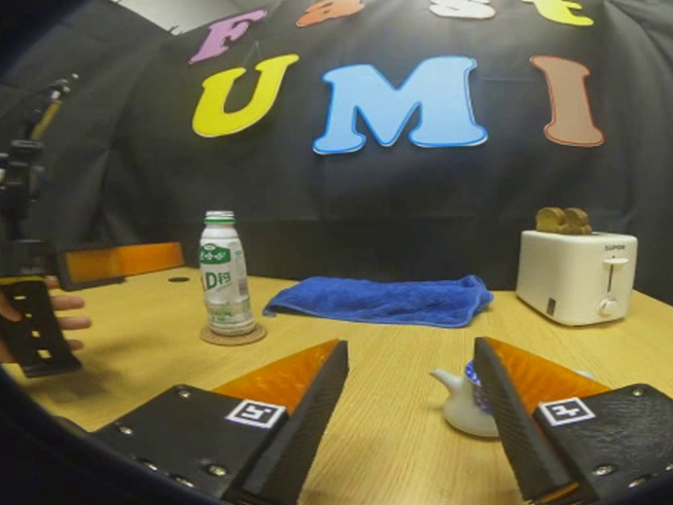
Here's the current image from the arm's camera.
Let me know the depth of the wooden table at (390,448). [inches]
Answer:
6.5 inches
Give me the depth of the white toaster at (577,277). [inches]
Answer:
11.9 inches
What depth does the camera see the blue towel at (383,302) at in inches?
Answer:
17.8 inches
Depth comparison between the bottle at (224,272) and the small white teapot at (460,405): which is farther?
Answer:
The bottle
